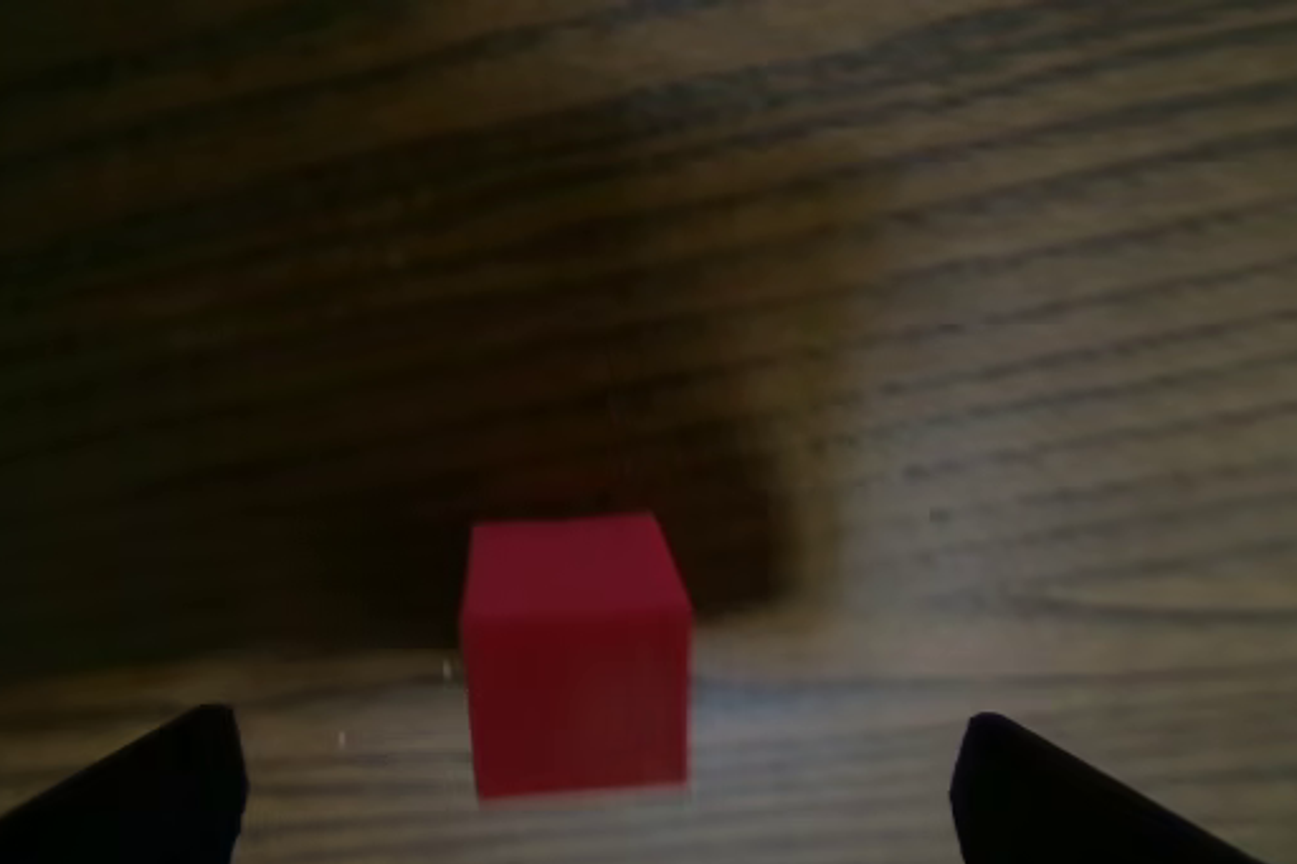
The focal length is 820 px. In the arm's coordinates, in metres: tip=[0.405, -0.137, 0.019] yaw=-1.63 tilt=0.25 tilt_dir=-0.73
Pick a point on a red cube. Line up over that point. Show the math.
Red cube: pixel (573, 619)
Where the gripper would land: (589, 759)
Offset right in the image ≈ -0.001 m
Offset up in the image ≈ 0.019 m
Image right, in the arm's axes = (cos(yaw), sin(yaw)) = (cos(-1.63), sin(-1.63)) = (-0.059, -0.998)
Image up, in the arm's axes = (-sin(yaw), cos(yaw)) = (0.998, -0.059)
Move = offset right × image right + offset up × image up = -0.001 × (-0.059, -0.998) + 0.019 × (0.998, -0.059) = (0.019, 0.000) m
Target = tip + move = (0.405, -0.137) + (0.019, 0.000) = (0.424, -0.137) m
Length of the move = √(0.019² + 0.000²) = 0.019 m
Already lined up (within 0.02 m)? 0.019 < 0.02, so yes
